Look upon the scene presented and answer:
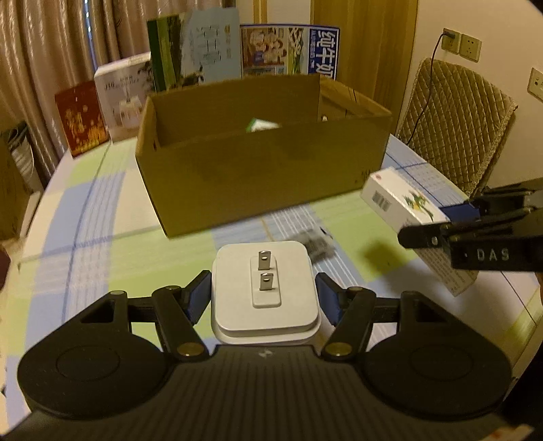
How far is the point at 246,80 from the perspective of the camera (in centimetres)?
40.8

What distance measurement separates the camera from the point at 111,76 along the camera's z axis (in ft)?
1.346

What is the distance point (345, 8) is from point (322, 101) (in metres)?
0.462

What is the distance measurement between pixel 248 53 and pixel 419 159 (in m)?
0.475

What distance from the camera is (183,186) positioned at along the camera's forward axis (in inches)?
10.70

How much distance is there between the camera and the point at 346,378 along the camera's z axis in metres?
0.049

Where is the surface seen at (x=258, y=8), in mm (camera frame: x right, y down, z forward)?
(-29, -887, 820)

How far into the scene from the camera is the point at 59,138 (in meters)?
1.122

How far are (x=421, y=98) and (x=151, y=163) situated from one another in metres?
0.970

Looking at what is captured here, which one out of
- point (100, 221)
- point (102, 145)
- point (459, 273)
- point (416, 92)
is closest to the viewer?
point (459, 273)

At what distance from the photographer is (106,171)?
0.438m

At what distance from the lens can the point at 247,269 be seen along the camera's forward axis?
0.138 m

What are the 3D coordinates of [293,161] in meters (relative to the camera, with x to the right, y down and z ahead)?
(0.034, -0.064, 0.302)

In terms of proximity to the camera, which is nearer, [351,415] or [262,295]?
[351,415]

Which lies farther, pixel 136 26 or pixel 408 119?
pixel 136 26

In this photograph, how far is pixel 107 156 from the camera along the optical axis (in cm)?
48.0

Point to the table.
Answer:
(85, 237)

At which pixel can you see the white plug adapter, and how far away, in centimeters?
(265, 292), 12.7 centimeters

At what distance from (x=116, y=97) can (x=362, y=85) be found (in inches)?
31.82
